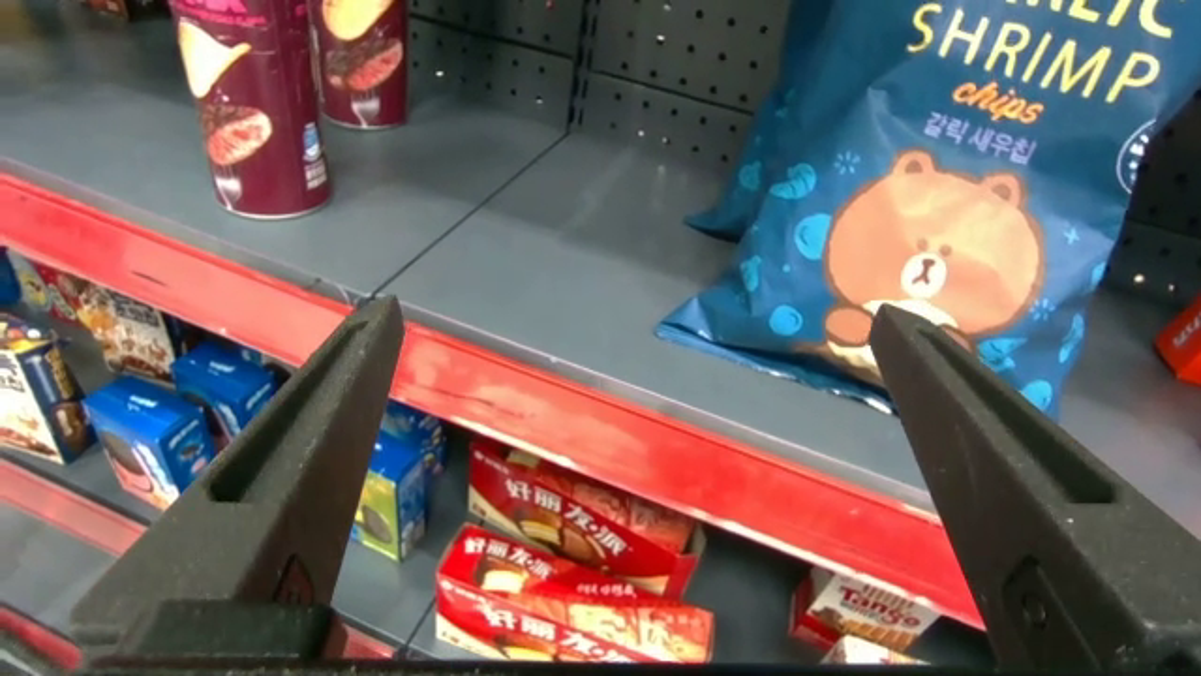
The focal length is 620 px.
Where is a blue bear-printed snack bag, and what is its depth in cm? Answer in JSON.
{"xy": [978, 109], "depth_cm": 25.0}
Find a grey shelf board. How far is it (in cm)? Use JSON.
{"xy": [552, 280], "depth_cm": 35.0}
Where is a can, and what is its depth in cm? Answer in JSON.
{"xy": [244, 36], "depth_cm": 29.3}
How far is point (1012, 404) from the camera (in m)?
0.093
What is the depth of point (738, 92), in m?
0.467
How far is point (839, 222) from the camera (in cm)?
27.0
